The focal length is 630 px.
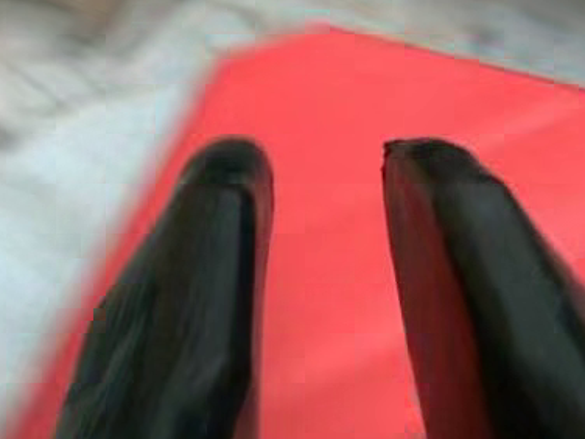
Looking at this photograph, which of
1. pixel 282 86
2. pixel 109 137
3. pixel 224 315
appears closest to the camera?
pixel 224 315

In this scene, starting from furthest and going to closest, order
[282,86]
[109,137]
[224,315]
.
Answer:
[109,137]
[282,86]
[224,315]

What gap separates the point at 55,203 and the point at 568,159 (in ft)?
2.015

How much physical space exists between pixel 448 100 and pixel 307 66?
5.4cm

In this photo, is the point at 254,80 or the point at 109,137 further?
the point at 109,137

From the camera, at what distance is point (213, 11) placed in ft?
2.771

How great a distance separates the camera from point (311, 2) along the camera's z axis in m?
0.847

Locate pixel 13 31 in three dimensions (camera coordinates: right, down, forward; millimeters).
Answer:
(-380, -255, 840)

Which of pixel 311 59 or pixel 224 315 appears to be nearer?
pixel 224 315

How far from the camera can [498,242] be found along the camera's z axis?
0.211 ft

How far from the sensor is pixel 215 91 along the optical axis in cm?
22.9

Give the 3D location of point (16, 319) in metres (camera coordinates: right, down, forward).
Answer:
(-0.275, 0.099, 0.645)

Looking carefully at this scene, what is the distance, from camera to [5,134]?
2.499 feet

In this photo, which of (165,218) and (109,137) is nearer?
(165,218)

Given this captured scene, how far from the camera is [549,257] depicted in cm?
6.5

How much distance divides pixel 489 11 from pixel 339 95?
2.292 ft

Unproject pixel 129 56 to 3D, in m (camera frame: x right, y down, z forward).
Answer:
(-0.213, -0.213, 0.811)

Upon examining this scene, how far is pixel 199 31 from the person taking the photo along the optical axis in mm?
827

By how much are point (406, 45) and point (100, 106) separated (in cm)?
60.9

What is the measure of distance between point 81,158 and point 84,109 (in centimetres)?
7.3

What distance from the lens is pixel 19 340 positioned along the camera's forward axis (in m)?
0.634

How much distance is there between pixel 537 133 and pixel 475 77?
0.032m

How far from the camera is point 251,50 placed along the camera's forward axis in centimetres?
24.1
